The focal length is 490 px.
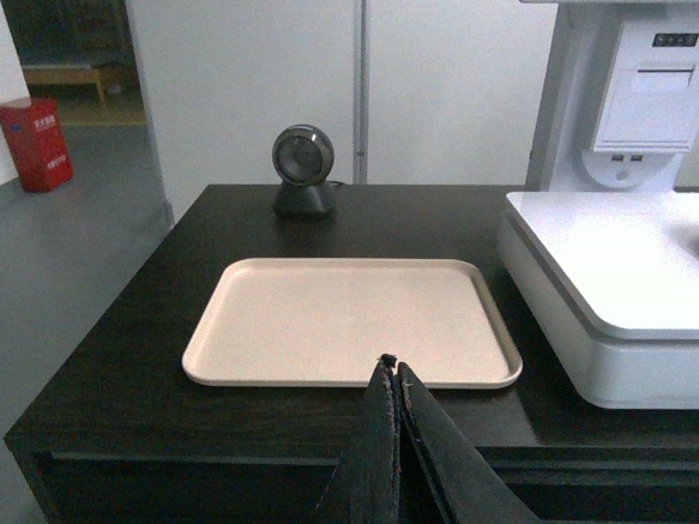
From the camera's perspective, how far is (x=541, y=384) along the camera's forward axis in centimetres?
40.9

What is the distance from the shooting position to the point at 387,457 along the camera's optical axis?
73 millimetres

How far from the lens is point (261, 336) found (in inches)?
18.72

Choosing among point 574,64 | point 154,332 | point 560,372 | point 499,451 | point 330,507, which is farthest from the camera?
point 574,64

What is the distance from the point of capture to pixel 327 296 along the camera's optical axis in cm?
54.1

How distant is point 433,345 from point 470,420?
94 mm

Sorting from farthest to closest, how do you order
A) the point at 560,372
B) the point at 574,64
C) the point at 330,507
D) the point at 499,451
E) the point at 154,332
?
1. the point at 574,64
2. the point at 154,332
3. the point at 560,372
4. the point at 499,451
5. the point at 330,507

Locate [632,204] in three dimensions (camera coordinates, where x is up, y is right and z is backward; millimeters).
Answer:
(65, 321, -549)

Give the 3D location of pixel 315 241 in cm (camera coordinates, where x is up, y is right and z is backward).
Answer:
(2.8, -4.6, -66.8)

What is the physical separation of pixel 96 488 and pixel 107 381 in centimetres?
8.7

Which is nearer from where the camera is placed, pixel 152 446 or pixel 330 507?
pixel 330 507

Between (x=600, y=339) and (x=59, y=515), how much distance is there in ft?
1.50

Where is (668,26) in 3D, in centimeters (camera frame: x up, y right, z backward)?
(25.7, 34.7, -53.5)

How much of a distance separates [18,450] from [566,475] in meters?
0.43

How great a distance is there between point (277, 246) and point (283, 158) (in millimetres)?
145

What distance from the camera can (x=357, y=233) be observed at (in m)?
0.69

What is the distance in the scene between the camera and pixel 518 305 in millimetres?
520

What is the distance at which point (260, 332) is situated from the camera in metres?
0.48

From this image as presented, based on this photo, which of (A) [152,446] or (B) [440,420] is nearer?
(B) [440,420]

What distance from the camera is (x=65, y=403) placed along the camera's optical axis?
395 millimetres

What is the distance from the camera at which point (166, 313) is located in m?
0.51

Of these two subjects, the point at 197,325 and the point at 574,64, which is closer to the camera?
the point at 197,325

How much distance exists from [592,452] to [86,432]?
0.38 meters
